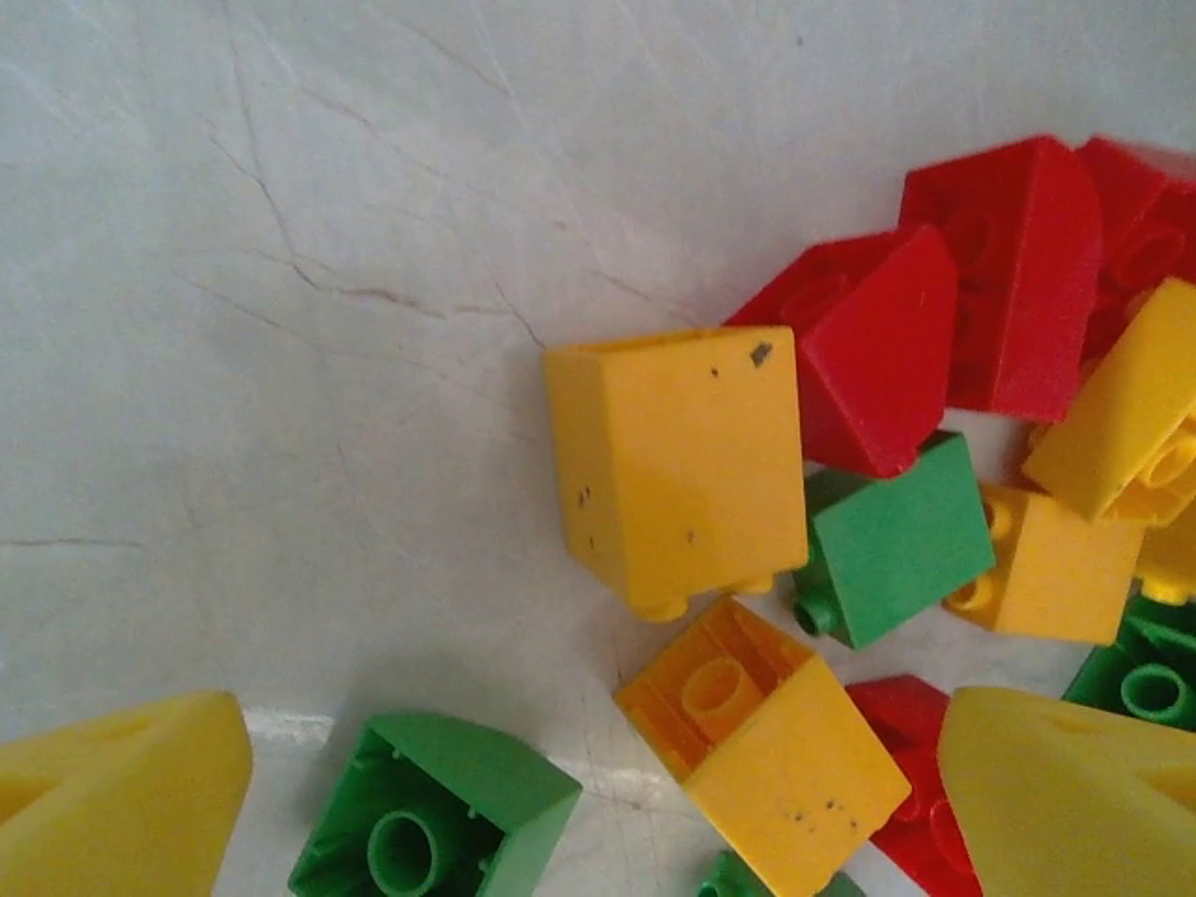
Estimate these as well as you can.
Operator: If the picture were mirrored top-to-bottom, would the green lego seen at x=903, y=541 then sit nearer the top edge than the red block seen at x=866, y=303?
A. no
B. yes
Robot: B. yes
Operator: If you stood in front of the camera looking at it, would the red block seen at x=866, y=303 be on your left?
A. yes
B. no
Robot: A. yes
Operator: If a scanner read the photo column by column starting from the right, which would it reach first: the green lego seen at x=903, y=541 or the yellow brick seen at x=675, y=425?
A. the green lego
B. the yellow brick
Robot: A. the green lego
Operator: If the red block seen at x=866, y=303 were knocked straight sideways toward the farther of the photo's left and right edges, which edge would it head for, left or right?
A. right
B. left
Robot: B. left
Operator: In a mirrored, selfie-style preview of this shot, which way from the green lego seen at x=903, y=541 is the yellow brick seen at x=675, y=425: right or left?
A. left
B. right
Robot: B. right
